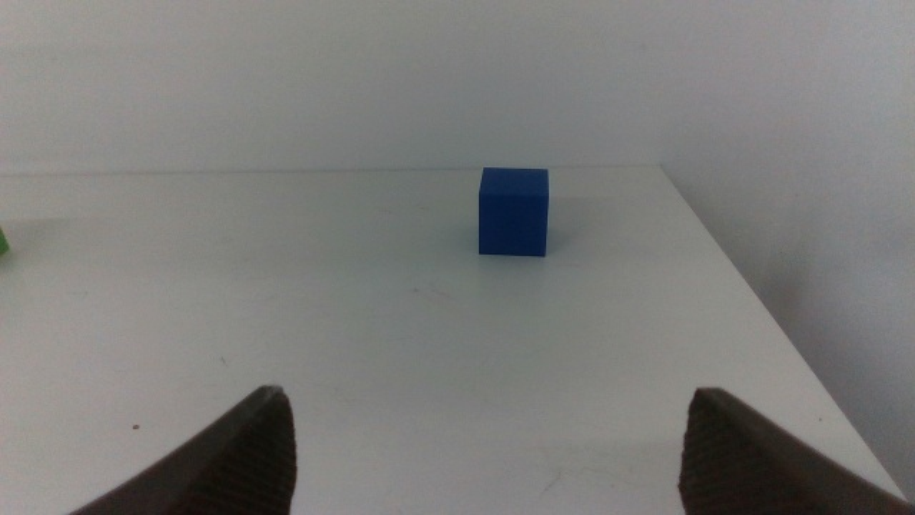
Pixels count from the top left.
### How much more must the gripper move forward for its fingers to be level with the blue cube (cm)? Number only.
35.1

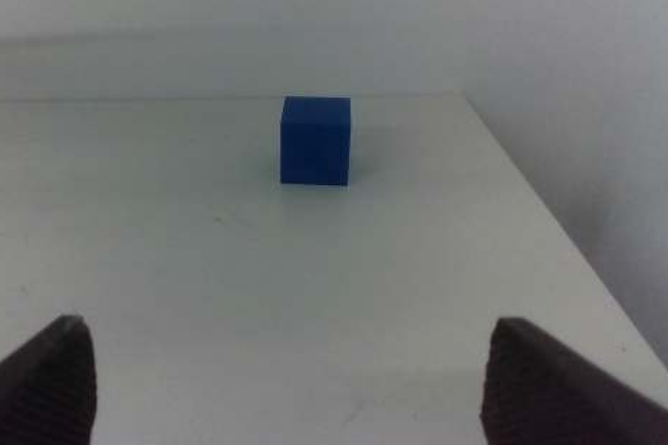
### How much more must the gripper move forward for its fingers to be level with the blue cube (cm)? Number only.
35.1

